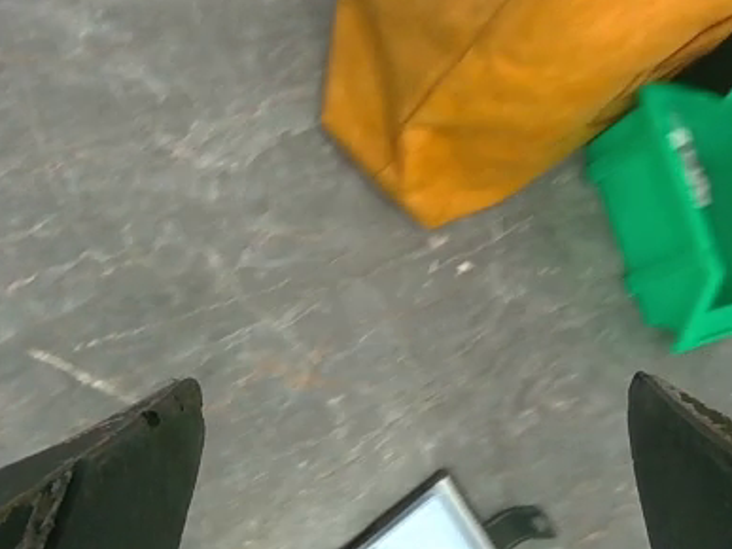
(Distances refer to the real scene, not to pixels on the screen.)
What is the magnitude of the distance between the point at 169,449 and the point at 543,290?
1.324ft

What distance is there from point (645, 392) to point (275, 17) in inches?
16.11

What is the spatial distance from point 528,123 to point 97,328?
0.256 m

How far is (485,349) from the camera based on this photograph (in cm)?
46.6

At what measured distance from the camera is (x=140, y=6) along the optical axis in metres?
0.445

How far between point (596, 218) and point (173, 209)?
308mm

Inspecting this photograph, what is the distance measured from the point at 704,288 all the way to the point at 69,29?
0.414 m

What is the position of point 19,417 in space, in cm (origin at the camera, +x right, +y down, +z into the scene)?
(-15.8, 6.6, 34.8)

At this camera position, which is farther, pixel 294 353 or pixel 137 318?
pixel 294 353

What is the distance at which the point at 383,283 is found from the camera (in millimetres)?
451

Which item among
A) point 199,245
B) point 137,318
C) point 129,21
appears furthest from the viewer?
point 129,21

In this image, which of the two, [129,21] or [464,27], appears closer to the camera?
[464,27]

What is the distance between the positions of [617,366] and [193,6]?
363 millimetres

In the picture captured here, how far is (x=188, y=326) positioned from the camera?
39.4cm

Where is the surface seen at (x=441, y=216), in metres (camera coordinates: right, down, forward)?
(0.049, -0.037, 0.472)

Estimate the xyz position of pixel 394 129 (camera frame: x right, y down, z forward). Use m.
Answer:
(0.017, -0.085, 0.440)

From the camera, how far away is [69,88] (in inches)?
16.18

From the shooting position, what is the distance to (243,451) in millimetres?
383

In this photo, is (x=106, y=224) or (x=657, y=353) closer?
(x=106, y=224)

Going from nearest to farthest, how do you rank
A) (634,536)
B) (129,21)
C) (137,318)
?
(137,318) < (129,21) < (634,536)

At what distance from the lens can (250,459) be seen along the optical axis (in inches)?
15.12

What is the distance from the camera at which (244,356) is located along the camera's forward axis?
401mm

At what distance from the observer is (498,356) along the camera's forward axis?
469mm
